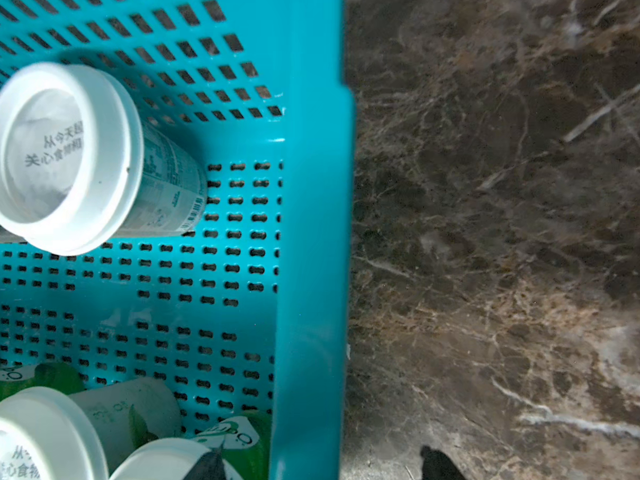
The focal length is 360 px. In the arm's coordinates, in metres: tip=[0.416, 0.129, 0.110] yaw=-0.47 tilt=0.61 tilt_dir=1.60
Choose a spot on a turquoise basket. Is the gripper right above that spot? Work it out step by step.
Turquoise basket: at (208, 19)
Going straight down, the gripper lands at: (320, 464)
Error right in the image: about -0.044 m
Error up in the image: about 0.130 m
Image right, in the arm's axes = (cos(yaw), sin(yaw)) = (cos(-0.47), sin(-0.47)) = (0.892, -0.453)
Image up, in the arm's axes = (-sin(yaw), cos(yaw)) = (0.453, 0.892)
Move = error right * image right + error up * image up = -0.044 * (0.892, -0.453) + 0.130 * (0.453, 0.892) = (0.020, 0.136) m
Target = tip + move = (0.416, 0.129) + (0.020, 0.136) = (0.436, 0.265) m
Distance to move = sqrt(0.020^2 + 0.136^2) = 0.137 m
Lined up (within 0.02 m)? 0.137 >= 0.02, so no
